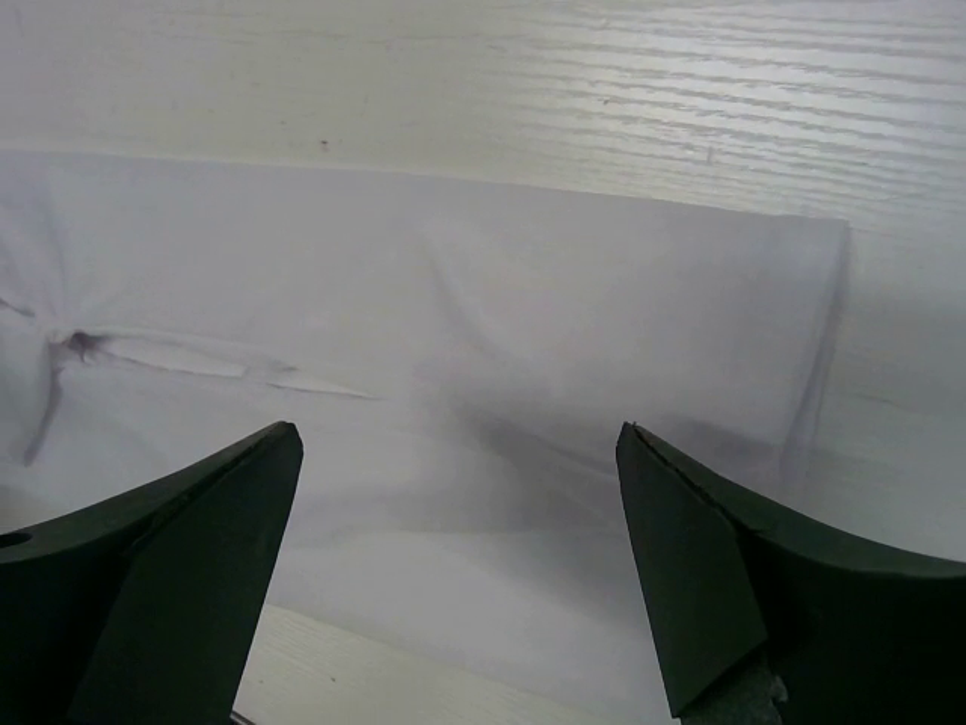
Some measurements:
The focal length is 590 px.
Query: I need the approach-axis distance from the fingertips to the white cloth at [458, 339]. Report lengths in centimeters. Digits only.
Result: 7.7
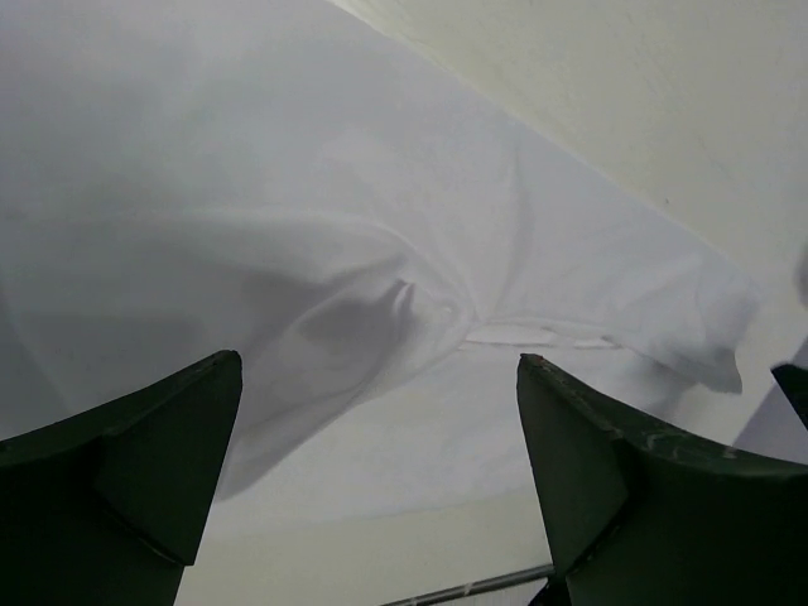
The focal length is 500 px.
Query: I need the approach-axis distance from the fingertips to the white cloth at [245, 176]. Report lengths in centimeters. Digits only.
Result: 6.0
